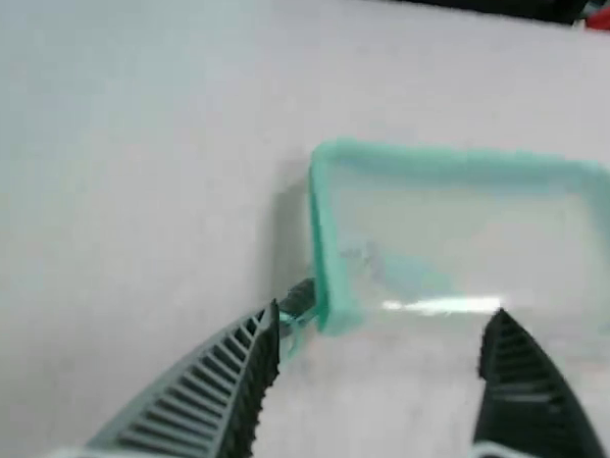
What's the extra depth of point (289, 66) beyond point (379, 204)?
(A) 4.0 cm
(B) 7.1 cm
(B) 7.1 cm
